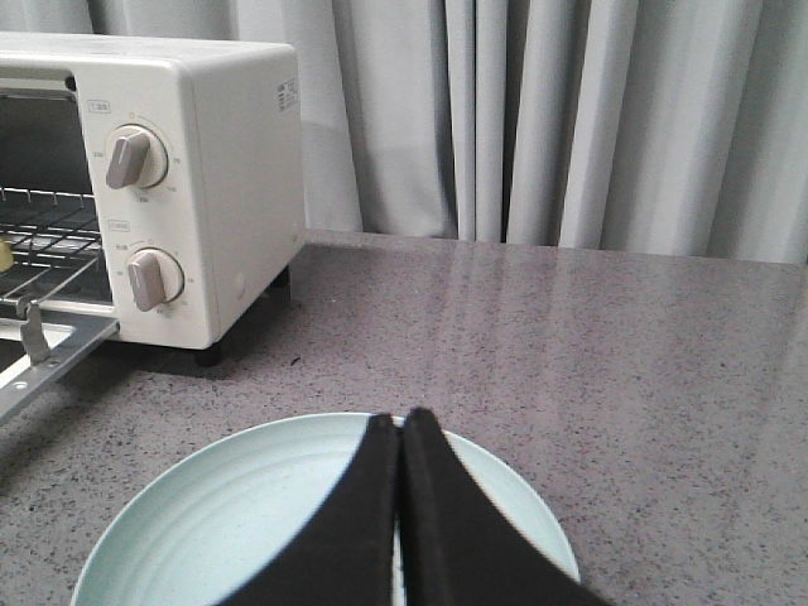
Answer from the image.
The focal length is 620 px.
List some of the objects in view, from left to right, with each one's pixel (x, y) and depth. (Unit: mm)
1. white toaster oven: [152, 190], 363 mm
2. light green plate: [212, 520], 298 mm
3. gray curtain: [678, 128], 650 mm

